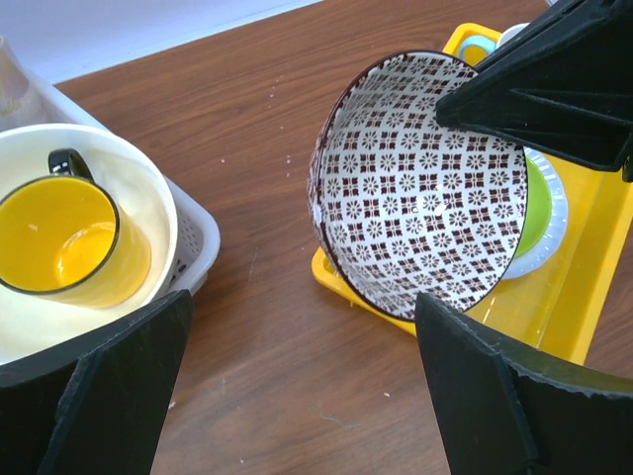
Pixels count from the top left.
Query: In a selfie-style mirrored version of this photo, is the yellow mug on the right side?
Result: yes
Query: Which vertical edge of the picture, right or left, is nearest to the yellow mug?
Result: left
